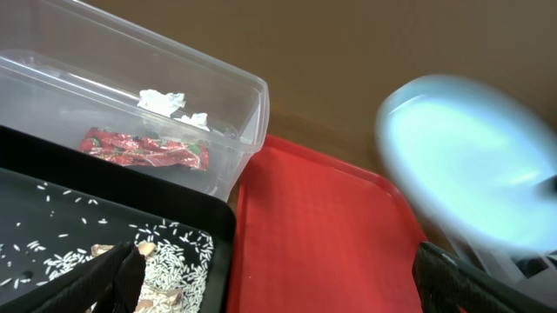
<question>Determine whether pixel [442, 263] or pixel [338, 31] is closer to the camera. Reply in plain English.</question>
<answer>Comparing how far pixel [442, 263] and pixel [338, 31] are from the camera, the nearer is pixel [442, 263].</answer>
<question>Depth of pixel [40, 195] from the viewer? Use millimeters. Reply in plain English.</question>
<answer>Pixel [40, 195] appears at a camera distance of 245 millimetres.</answer>
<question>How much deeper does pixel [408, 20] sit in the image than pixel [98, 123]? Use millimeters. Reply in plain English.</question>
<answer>From the viewpoint, pixel [408, 20] is farther than pixel [98, 123] by approximately 290 millimetres.</answer>
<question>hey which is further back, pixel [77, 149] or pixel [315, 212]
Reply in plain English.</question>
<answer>Comparing pixel [315, 212] and pixel [77, 149], the more distant object is pixel [315, 212].</answer>
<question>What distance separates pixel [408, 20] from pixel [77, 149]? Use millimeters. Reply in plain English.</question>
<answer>Pixel [77, 149] lies at a distance from pixel [408, 20] of about 566 millimetres.</answer>
